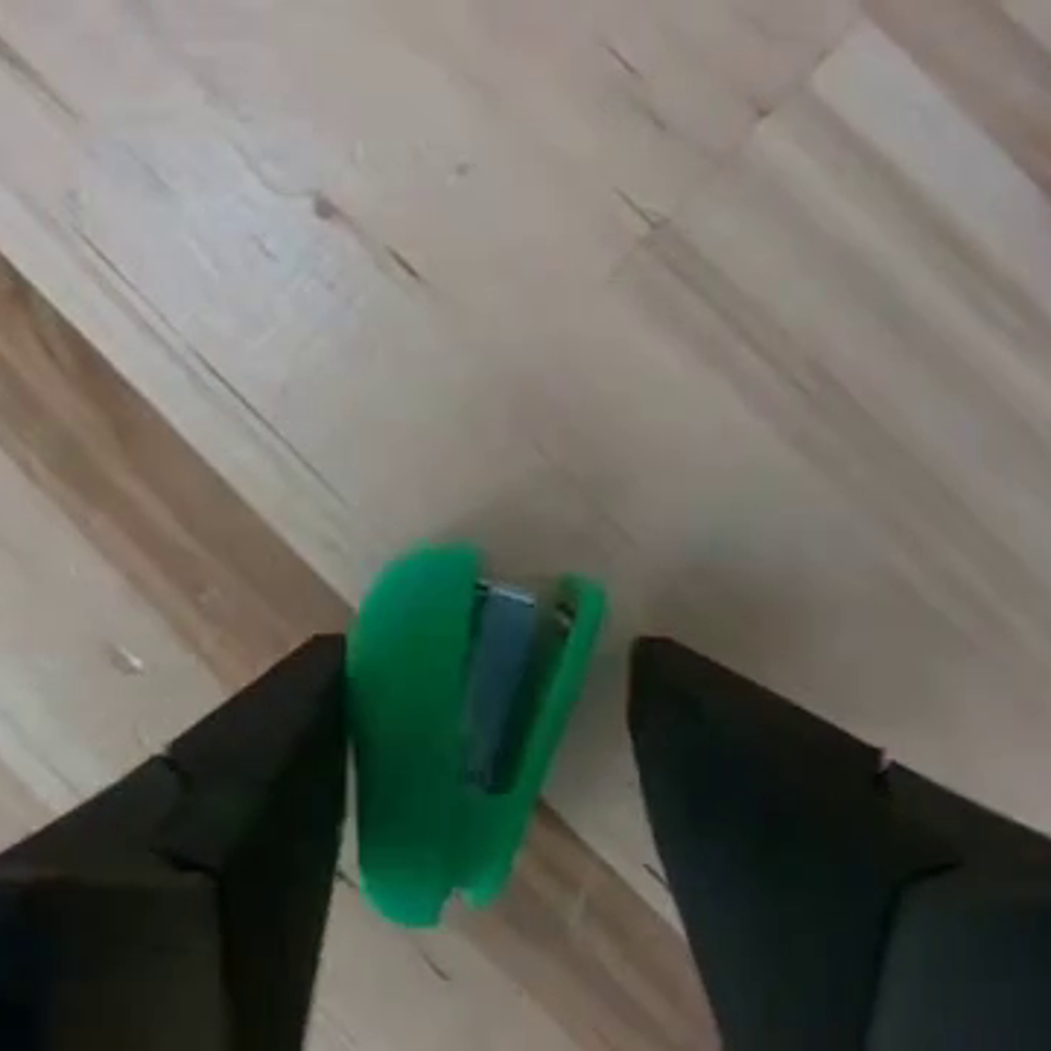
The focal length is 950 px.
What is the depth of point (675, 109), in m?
0.104
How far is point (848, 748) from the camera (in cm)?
7.6
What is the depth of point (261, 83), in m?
0.108
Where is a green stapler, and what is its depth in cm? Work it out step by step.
Location: (462, 728)
Endpoints: (387, 918), (489, 583)
Span in pixels = √((489 - 387)² + (918 - 583)²) = 350 px
Physical span ≈ 3.6 cm
Depth = focal length × physical span / span in pixels = 950 × 3.6 / 350 = 9.8 cm
